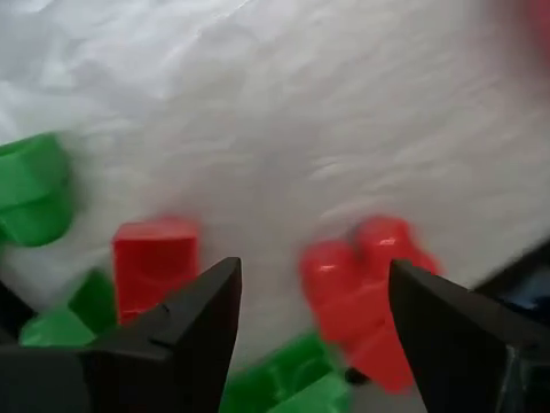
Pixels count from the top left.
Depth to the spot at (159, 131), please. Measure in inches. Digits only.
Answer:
6.6
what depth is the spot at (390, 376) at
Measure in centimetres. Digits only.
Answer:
18.9
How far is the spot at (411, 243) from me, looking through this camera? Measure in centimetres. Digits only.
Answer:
18.2
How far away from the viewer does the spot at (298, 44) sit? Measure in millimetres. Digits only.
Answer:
166
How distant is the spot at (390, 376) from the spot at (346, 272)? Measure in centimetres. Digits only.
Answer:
6.3
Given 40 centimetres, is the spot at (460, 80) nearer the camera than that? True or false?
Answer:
true
